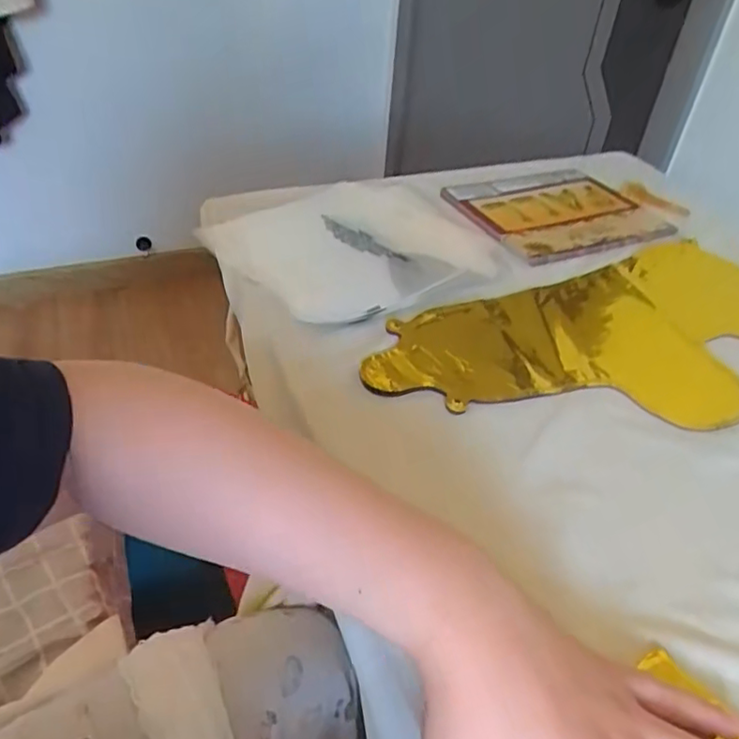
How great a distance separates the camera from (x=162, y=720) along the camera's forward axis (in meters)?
0.435

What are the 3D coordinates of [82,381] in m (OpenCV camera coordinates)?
(-0.155, 0.006, 0.327)

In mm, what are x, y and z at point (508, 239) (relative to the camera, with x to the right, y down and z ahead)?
(138, -129, 615)

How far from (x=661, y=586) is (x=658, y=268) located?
372mm

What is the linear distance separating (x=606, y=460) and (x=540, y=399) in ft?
0.223

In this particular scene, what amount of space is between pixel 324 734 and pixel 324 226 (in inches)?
18.26

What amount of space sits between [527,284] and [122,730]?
0.485 metres

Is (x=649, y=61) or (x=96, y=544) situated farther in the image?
(x=649, y=61)

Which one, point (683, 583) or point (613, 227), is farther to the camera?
point (613, 227)

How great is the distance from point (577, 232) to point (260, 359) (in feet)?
1.189

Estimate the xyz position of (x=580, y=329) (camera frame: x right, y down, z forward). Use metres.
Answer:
(0.177, -0.033, 0.516)

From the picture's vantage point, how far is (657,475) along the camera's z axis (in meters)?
0.390

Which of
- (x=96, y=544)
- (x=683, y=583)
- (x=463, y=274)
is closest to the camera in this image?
(x=683, y=583)

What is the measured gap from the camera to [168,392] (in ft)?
1.085

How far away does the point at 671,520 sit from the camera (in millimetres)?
361

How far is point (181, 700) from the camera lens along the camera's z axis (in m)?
0.443

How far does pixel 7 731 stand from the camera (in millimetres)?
429

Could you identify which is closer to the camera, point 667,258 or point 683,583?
point 683,583

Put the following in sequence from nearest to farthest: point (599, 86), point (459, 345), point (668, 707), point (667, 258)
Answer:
point (668, 707), point (459, 345), point (667, 258), point (599, 86)

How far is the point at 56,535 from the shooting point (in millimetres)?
703

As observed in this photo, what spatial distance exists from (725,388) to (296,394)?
0.314 metres

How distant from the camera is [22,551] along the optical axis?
676mm

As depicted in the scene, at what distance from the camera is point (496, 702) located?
0.237 m
